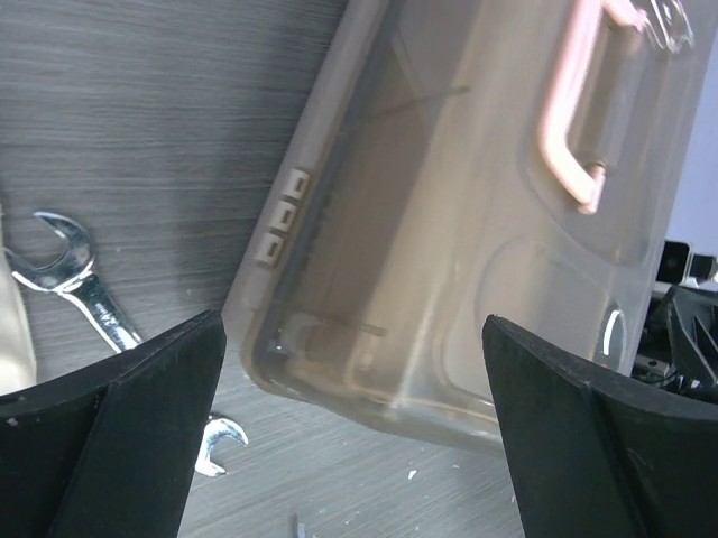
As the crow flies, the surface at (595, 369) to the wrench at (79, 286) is 300 mm.
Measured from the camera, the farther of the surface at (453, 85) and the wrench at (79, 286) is the wrench at (79, 286).
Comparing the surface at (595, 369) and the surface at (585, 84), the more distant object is the surface at (585, 84).
